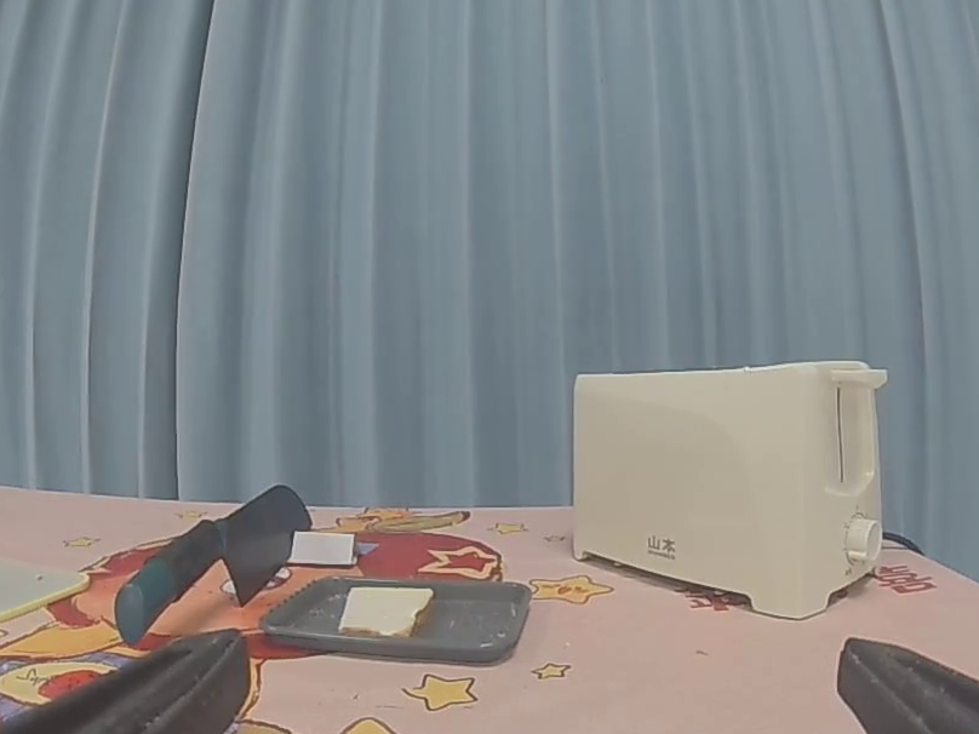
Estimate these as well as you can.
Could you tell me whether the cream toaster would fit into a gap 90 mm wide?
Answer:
no
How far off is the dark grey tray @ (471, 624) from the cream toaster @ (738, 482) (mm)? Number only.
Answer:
190
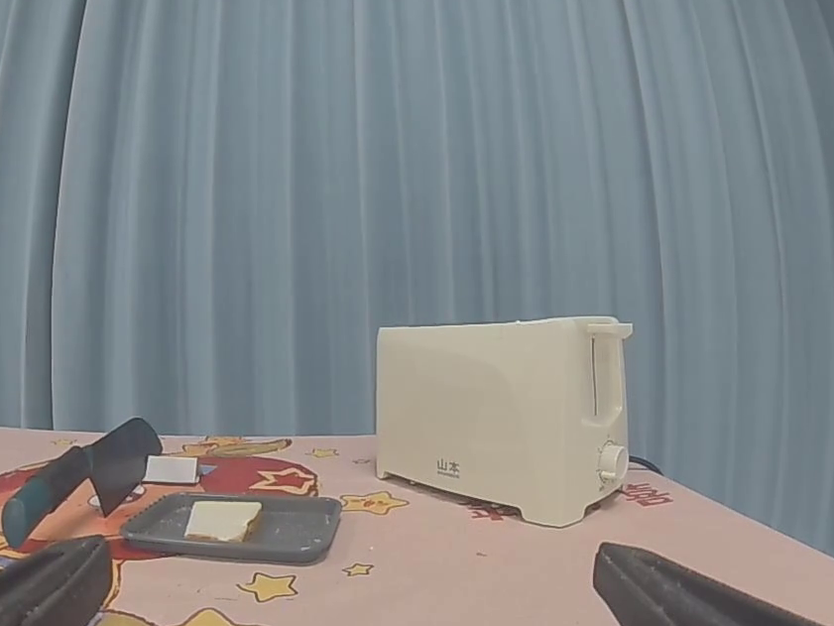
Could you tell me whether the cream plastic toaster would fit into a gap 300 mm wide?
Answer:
yes
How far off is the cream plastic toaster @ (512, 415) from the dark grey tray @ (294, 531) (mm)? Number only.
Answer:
190
